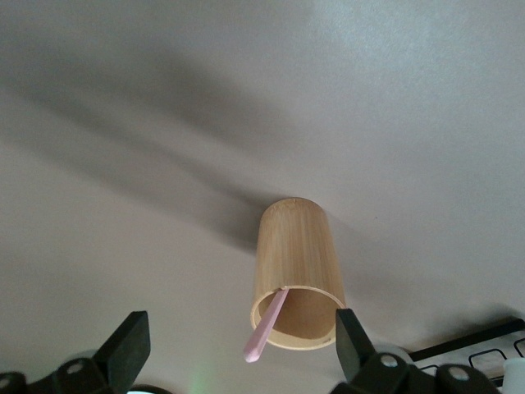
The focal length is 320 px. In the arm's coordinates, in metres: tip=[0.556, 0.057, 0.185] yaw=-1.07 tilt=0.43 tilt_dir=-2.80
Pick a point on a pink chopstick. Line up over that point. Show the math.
Pink chopstick: pixel (267, 327)
Where the gripper would land: (264, 164)
Gap right in the image ≈ 0.012 m
Gap up in the image ≈ -0.027 m
Image right, in the arm's axes = (cos(yaw), sin(yaw)) = (cos(-1.07), sin(-1.07)) = (0.480, -0.877)
Image up, in the arm's axes = (-sin(yaw), cos(yaw)) = (0.877, 0.480)
Move = gap right × image right + gap up × image up = 0.012 × (0.480, -0.877) + (-0.027) × (0.877, 0.480) = (-0.018, -0.023) m
Target = tip + move = (0.556, 0.057) + (-0.018, -0.023) = (0.538, 0.034) m
Distance to move = √((-0.018)² + (-0.023)²) = 0.029 m
Lined up already (within 0.02 m)? 0.029 ≥ 0.02, so no
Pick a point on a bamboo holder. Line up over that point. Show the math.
Bamboo holder: pixel (297, 275)
Where the gripper would land: (264, 164)
Gap right in the image ≈ 0.032 m
Gap up in the image ≈ -0.041 m
Image right, in the arm's axes = (cos(yaw), sin(yaw)) = (cos(-1.07), sin(-1.07)) = (0.480, -0.877)
Image up, in the arm's axes = (-sin(yaw), cos(yaw)) = (0.877, 0.480)
Move = gap right × image right + gap up × image up = 0.032 × (0.480, -0.877) + (-0.041) × (0.877, 0.480) = (-0.021, -0.048) m
Target = tip + move = (0.556, 0.057) + (-0.021, -0.048) = (0.535, 0.009) m
Distance to move = √((-0.021)² + (-0.048)²) = 0.052 m
Lined up already (within 0.02 m)? 0.052 ≥ 0.02, so no
